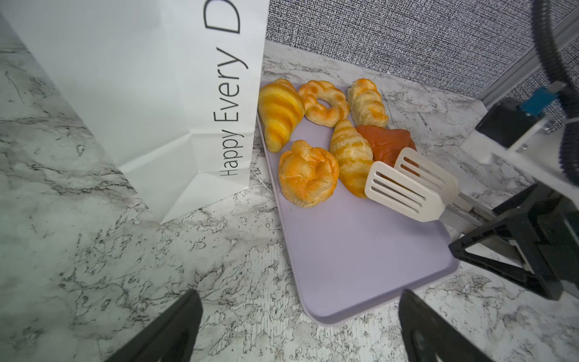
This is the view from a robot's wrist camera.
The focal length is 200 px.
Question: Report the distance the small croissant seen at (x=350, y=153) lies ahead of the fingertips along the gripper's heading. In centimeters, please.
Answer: Roughly 23.9 cm.

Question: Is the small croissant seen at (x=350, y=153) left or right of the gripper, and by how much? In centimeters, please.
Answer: 8.5 cm right.

